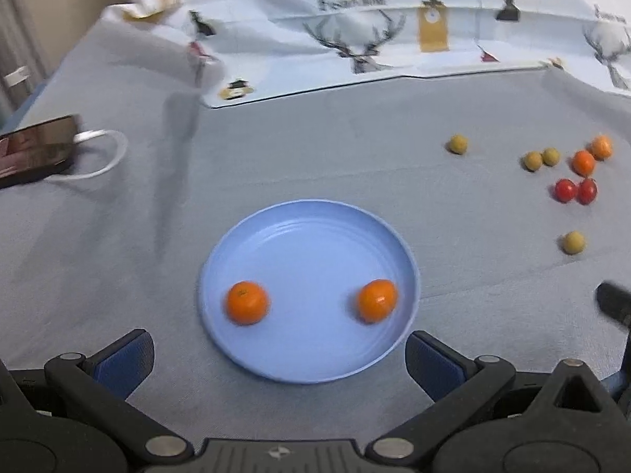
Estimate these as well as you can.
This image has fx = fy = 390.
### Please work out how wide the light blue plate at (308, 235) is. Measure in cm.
approx. 20.1cm

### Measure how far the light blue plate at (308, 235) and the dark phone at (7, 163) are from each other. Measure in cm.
approx. 30.6cm

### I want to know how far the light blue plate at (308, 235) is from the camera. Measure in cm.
approx. 40.4cm

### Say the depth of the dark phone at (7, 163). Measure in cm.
approx. 27.6cm

